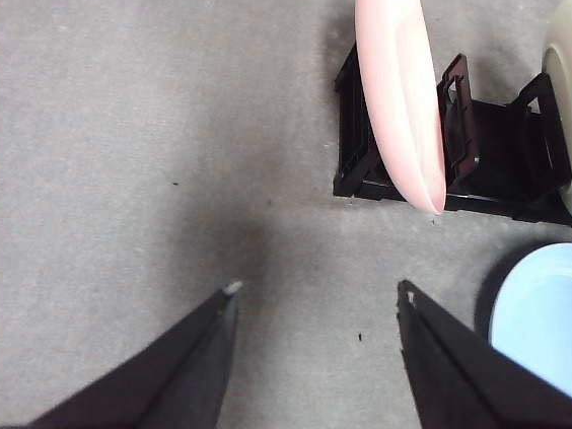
<question>Is the tool tip closer to the blue plate near (562, 322) or the pink plate near (396, 61)?
[a] the blue plate [b] the pink plate</question>
<answer>b</answer>
